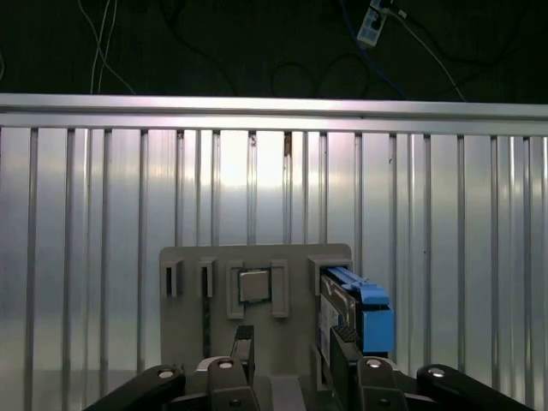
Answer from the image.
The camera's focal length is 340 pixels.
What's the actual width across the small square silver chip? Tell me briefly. Approximately 3.2 centimetres.
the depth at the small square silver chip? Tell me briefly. Roughly 35.8 centimetres.
